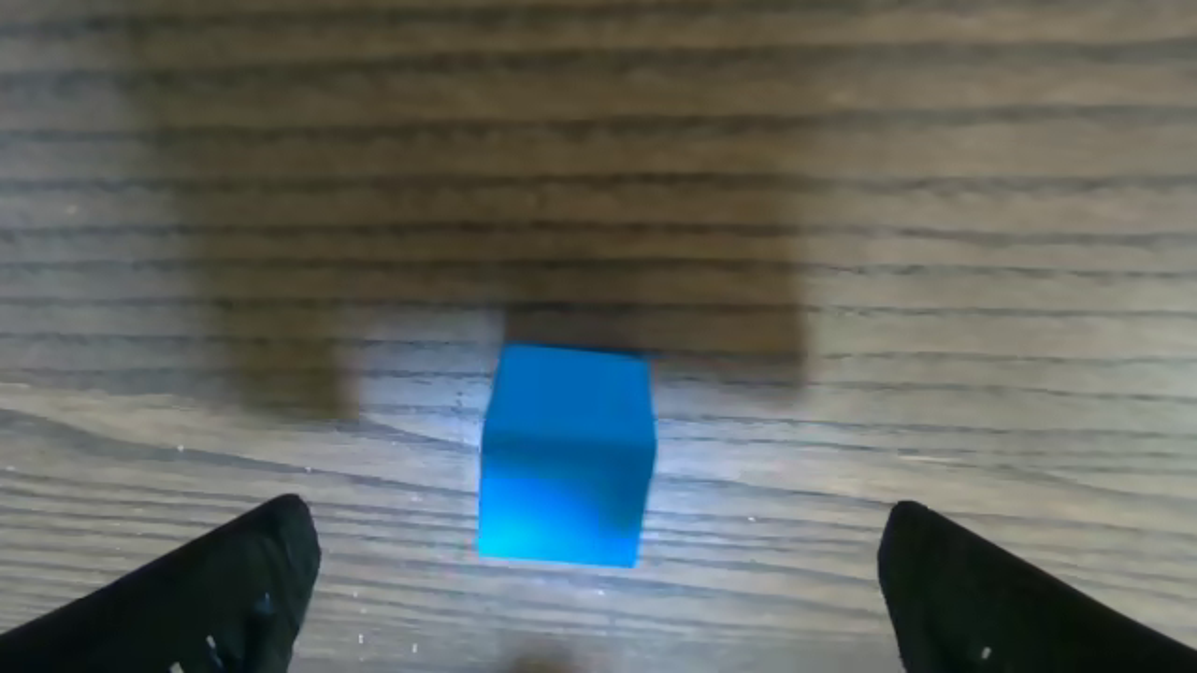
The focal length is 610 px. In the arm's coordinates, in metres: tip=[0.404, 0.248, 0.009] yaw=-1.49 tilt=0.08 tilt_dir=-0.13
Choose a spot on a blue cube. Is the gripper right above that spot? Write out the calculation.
Blue cube: pixel (571, 429)
Spot straight below the gripper: (597, 530)
Error right in the picture ≈ -0.004 m
Error up in the picture ≈ 0.019 m
Picture right, in the arm's axes = (cos(yaw), sin(yaw)) = (cos(-1.49), sin(-1.49)) = (0.081, -0.997)
Picture up, in the arm's axes = (-sin(yaw), cos(yaw)) = (0.997, 0.081)
Move = error right · picture right + error up · picture up = -0.004 · (0.081, -0.997) + 0.019 · (0.997, 0.081) = (0.019, 0.006) m
Target = tip + move = (0.404, 0.248) + (0.019, 0.006) = (0.423, 0.254) m
Distance to move = √(0.019² + 0.006²) = 0.01992 m
Lined up (within 0.02 m)? 0.01992 < 0.02, so yes
